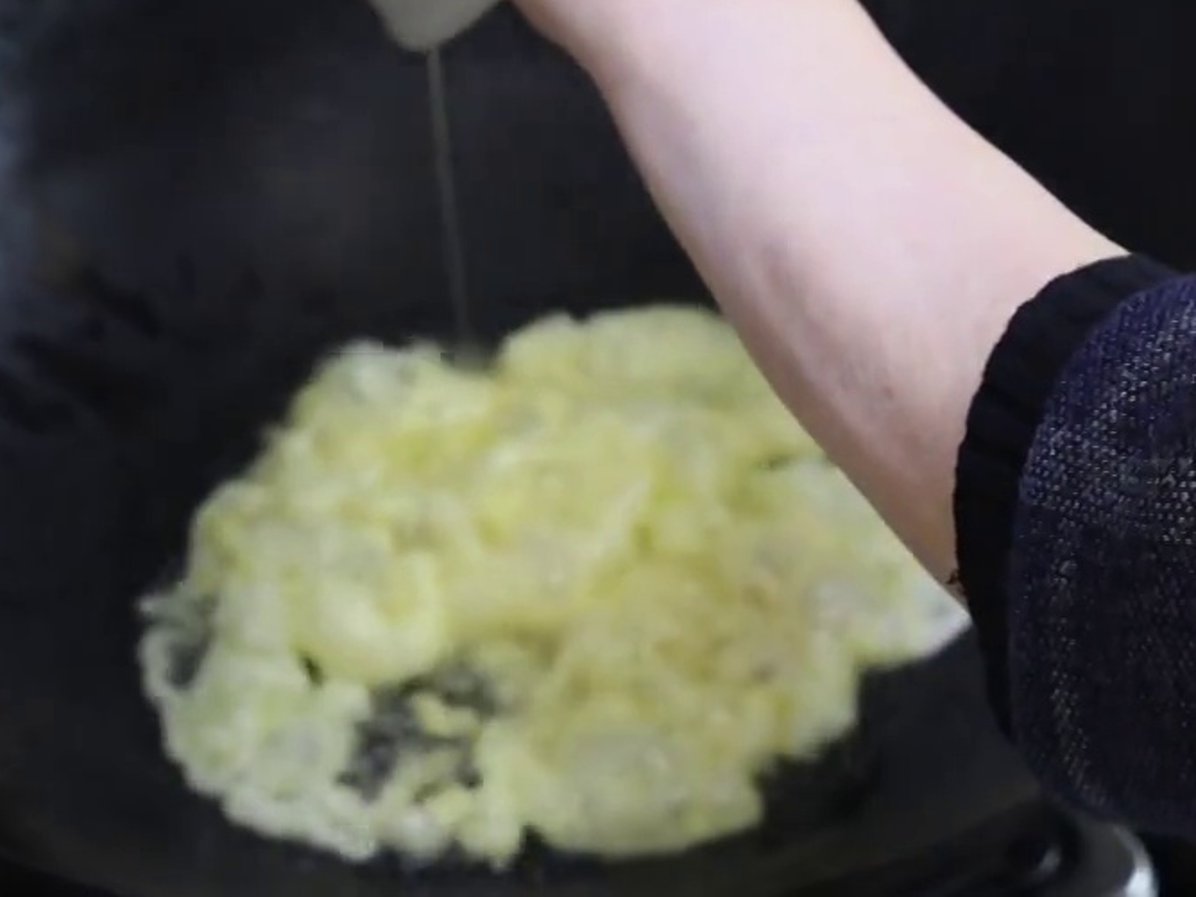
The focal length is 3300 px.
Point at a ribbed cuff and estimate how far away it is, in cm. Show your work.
Position in the image: (1014, 439)
Opposite edges: (999, 722), (1073, 273)
Apparent size = √((1073 − 999)² + (722 − 273)²) = 455 px
Physical size ≈ 7.4 cm
Distance = focal length × physical size / apparent size = 3300 × 7.4 / 455 = 53.7 cm
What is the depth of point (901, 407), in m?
0.553
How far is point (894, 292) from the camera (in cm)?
55.6
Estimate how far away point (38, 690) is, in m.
0.752
